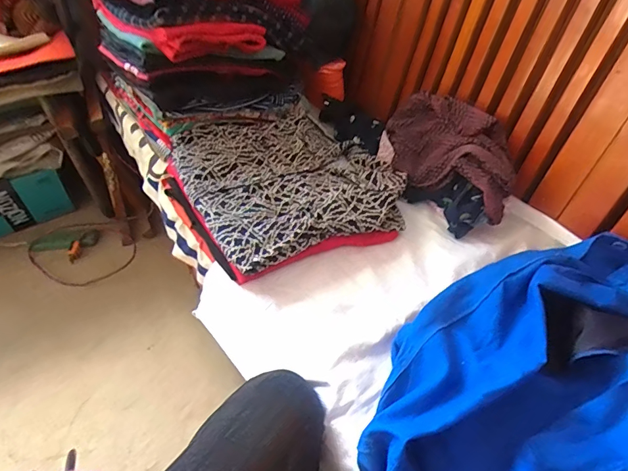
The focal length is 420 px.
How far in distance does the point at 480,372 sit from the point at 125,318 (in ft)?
2.72

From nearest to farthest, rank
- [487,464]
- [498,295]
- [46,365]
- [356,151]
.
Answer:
[487,464], [498,295], [356,151], [46,365]

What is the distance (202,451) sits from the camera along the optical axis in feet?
1.32

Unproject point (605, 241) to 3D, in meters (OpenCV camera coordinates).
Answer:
(0.415, 0.009, 0.601)

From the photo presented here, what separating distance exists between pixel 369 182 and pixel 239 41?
33.1cm

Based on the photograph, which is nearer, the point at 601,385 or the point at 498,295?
the point at 601,385

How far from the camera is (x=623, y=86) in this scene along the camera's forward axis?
1.897ft

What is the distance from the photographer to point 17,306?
3.314ft

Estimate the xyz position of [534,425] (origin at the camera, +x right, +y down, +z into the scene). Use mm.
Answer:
(244, 210, 467)

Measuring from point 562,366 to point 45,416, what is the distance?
0.92 m

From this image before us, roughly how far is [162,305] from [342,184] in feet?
1.98

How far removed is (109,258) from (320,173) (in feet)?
2.29

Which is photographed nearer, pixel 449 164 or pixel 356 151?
pixel 449 164

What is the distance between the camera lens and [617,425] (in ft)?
1.43

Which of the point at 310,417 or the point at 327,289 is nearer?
the point at 310,417

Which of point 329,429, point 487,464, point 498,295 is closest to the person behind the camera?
point 487,464

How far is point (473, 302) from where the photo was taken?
556 millimetres

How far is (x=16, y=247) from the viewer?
1.12 metres

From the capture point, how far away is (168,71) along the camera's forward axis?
0.67 metres

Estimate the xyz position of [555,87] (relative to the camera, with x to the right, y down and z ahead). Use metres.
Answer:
(0.372, -0.227, 0.650)

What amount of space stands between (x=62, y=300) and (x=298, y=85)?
77.5 centimetres

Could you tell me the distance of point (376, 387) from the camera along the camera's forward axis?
19.83 inches

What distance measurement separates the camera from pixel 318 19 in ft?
3.04
